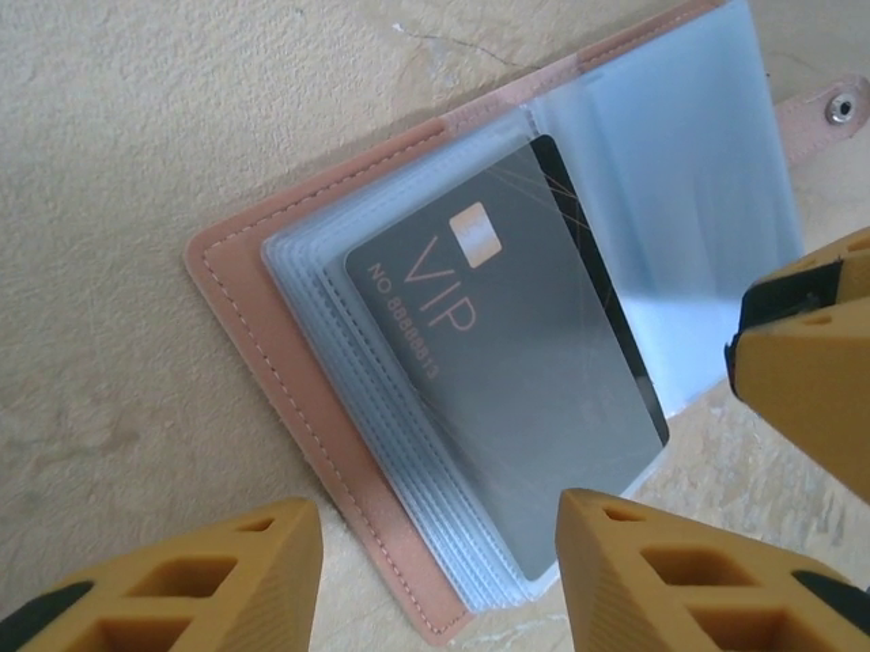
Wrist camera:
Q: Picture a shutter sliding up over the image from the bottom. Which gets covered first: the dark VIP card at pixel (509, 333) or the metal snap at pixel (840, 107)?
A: The dark VIP card
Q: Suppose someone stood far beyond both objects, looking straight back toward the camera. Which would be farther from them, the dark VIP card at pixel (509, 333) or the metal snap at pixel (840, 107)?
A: The dark VIP card
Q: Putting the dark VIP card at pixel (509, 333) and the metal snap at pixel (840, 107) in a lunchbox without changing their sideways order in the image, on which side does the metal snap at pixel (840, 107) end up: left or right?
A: Right
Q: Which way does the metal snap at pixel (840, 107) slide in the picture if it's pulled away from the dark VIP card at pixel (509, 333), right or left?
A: Right
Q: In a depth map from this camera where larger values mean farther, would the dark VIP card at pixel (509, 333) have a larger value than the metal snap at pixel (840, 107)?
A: No
